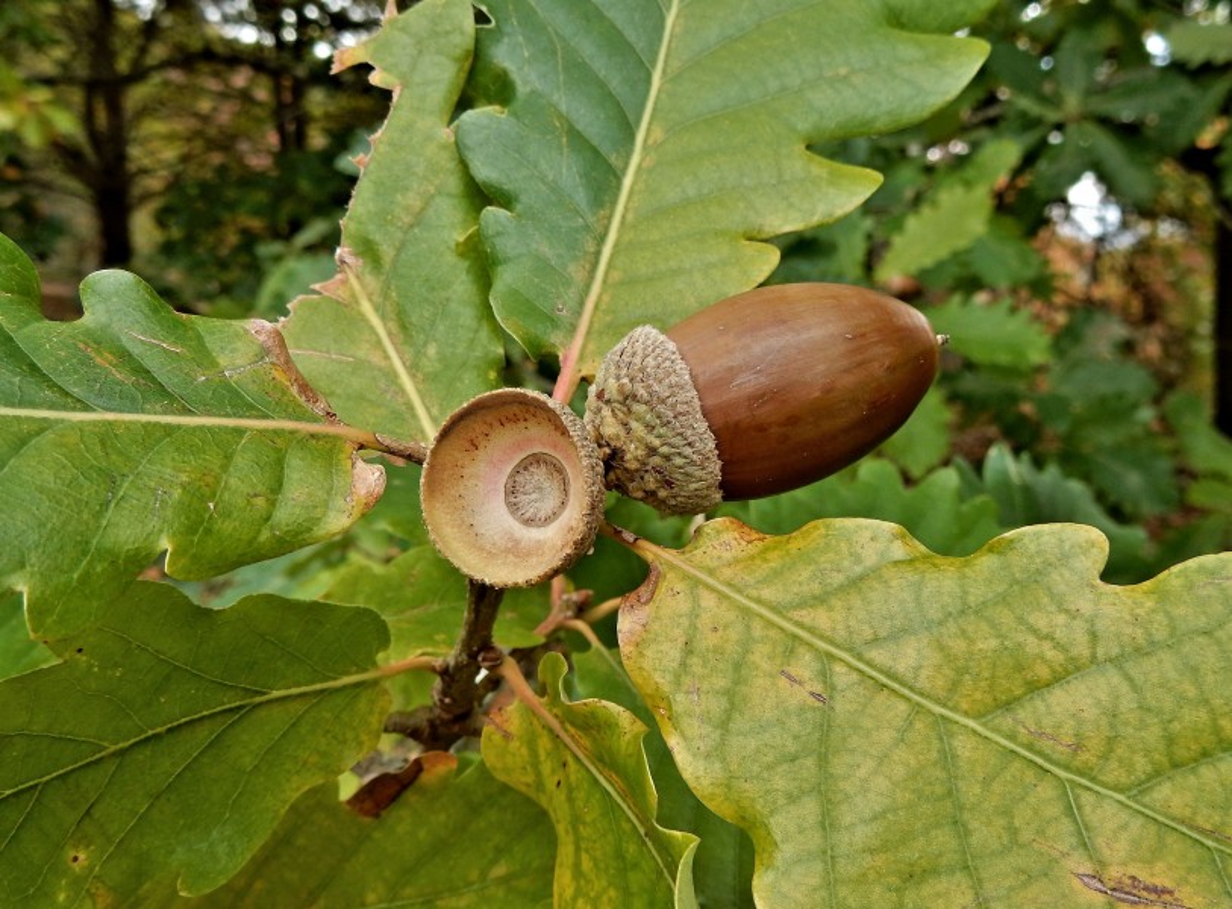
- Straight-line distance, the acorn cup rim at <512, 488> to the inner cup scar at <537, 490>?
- ~0.002 m.
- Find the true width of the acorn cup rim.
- ~0.018 m.
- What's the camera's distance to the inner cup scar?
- ~0.137 m.
